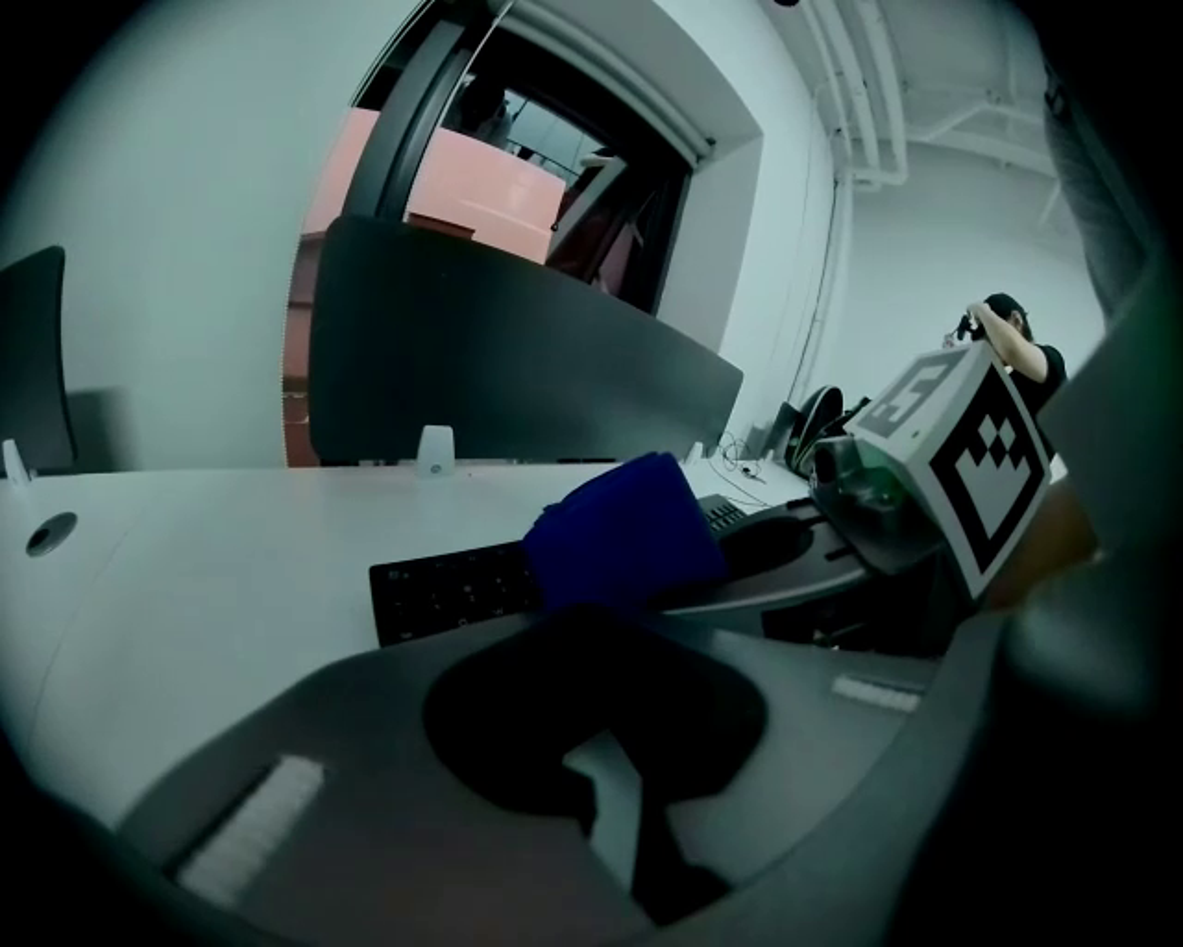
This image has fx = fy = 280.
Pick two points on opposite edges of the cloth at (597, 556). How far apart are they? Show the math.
True size ≈ 9.2 cm
Edge pixels: (535, 585), (701, 509)
Size in pixels = √((701 - 535)² + (585 - 509)²) = 183 px
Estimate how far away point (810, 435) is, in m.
0.997
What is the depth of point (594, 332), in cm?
34.5
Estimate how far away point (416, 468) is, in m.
0.283
